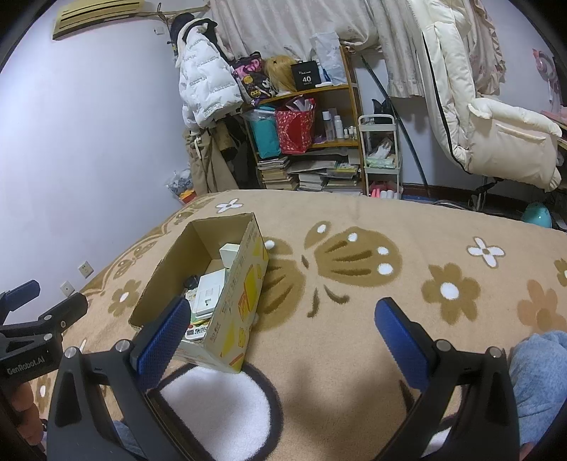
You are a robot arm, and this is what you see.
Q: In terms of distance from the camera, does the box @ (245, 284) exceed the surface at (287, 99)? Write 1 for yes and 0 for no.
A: 0
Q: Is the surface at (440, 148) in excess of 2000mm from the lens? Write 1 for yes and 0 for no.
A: 0
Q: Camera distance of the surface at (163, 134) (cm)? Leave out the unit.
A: 131.0
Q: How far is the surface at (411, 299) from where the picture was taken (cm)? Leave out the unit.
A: 27.3
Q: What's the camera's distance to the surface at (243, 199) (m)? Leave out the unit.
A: 0.707
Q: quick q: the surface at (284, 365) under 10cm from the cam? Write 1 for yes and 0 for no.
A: 0
